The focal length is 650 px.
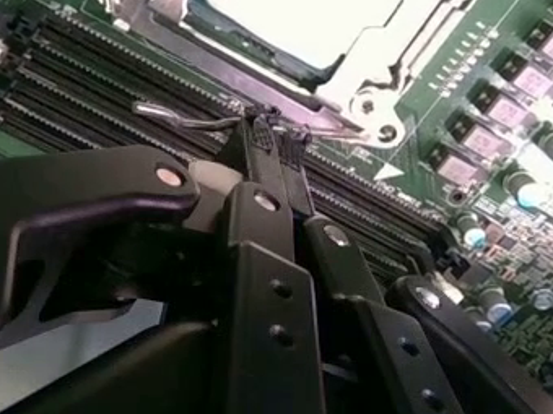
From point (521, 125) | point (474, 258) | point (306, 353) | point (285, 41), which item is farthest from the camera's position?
point (474, 258)

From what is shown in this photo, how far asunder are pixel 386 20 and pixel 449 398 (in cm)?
10.4

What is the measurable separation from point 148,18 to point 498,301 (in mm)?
140

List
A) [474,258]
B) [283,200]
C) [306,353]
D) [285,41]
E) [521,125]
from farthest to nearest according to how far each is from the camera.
1. [474,258]
2. [521,125]
3. [285,41]
4. [283,200]
5. [306,353]

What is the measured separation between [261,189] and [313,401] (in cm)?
5.7

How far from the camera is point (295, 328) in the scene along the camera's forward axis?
0.089 m

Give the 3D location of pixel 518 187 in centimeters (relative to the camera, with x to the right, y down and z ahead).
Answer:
(6.9, -0.6, 19.3)

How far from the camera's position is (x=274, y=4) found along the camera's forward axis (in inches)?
6.24

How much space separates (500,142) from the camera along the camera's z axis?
0.185 m

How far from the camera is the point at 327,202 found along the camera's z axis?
196 mm

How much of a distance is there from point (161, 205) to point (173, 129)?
0.078 m

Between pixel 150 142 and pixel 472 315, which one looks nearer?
pixel 150 142

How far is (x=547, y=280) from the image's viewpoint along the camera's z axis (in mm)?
221

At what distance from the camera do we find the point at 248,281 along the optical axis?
9.3 cm

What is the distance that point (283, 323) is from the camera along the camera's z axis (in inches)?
3.47

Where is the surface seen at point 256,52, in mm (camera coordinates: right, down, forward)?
(-6, -41, 171)

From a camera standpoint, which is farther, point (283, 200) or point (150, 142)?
point (150, 142)

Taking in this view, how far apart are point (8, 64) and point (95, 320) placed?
7.9 centimetres

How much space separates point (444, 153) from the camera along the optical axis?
18.8 centimetres

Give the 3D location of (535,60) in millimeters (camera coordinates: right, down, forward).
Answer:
(70, -40, 180)

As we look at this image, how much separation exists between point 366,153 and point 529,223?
0.193ft

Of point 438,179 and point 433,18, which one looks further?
point 438,179

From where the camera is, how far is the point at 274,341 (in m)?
0.084
